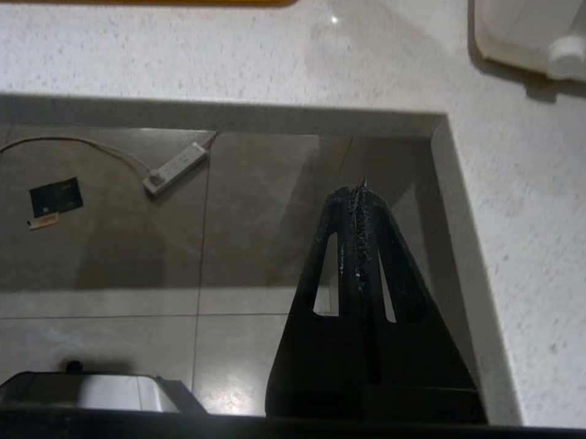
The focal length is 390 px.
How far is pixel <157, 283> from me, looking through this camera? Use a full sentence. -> The distance between the lens and pixel <157, 283> is 108.9 centimetres.
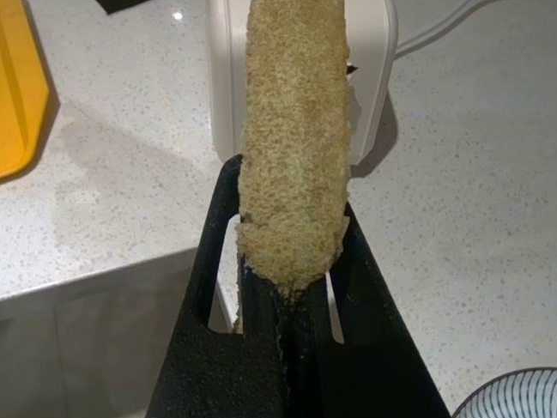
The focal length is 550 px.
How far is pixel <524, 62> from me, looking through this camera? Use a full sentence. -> The distance between the lens and pixel <524, 62> is 58.8 centimetres.
